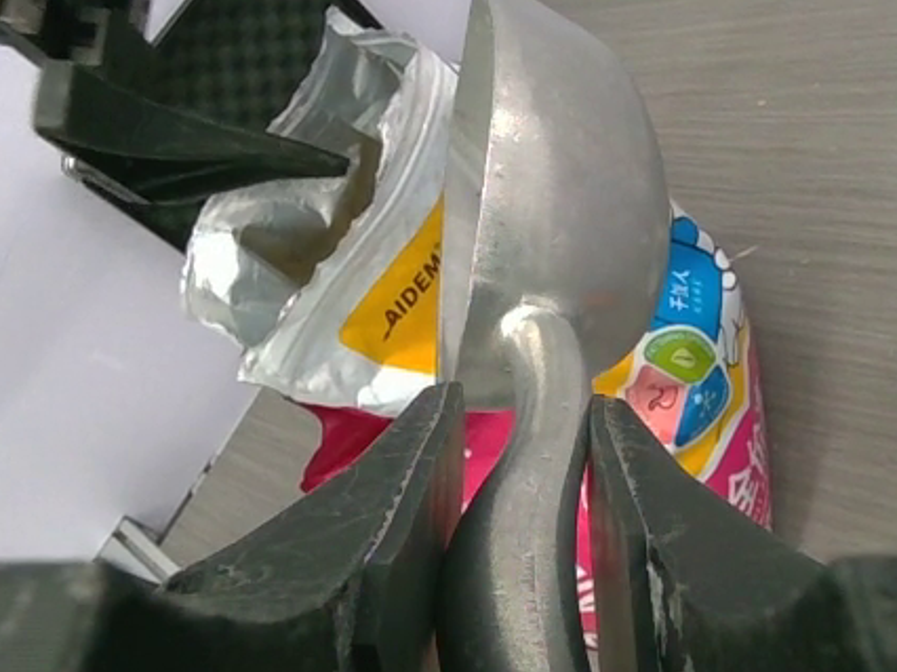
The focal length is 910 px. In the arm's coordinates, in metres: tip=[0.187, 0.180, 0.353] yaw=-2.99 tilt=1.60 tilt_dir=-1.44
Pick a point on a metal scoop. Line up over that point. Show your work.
Metal scoop: pixel (554, 255)
Spot straight below the gripper: (519, 415)
Gap right in the picture ~ 0.010 m
Gap up in the picture ~ 0.030 m
Picture right, in the arm's axes = (cos(yaw), sin(yaw)) = (cos(-2.99), sin(-2.99)) = (-0.989, -0.151)
Picture up, in the arm's axes = (-sin(yaw), cos(yaw)) = (0.151, -0.989)
Move = gap right * picture right + gap up * picture up = 0.010 * (-0.989, -0.151) + 0.030 * (0.151, -0.989) = (-0.005, -0.031) m
Goal = tip + move = (0.187, 0.180) + (-0.005, -0.031) = (0.182, 0.149) m
Length of the move = sqrt((-0.005)**2 + (-0.031)**2) = 0.031 m
Lined up before the move (within 0.02 m)? 0.031 >= 0.02, so no
